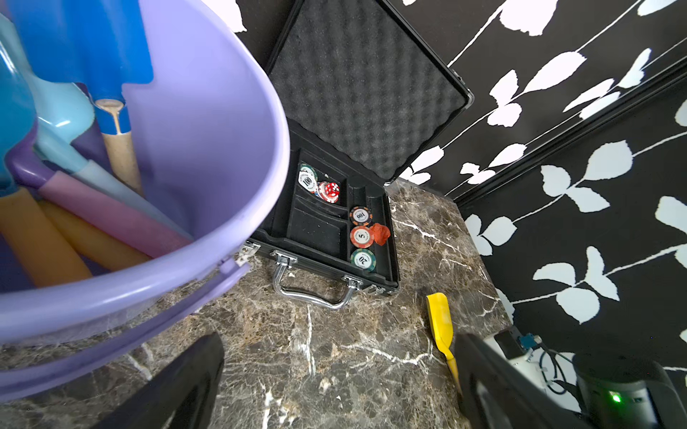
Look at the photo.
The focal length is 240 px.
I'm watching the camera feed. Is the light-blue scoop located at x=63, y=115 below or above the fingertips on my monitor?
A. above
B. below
A. above

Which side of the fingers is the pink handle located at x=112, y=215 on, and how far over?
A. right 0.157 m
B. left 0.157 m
B. left 0.157 m

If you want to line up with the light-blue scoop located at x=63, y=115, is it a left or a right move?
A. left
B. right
A. left

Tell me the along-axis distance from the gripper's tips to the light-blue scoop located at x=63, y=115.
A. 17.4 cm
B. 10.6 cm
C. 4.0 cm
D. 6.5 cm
B. 10.6 cm

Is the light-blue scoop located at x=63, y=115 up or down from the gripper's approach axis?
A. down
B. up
B. up

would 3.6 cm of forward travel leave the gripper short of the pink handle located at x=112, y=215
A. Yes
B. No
A. Yes

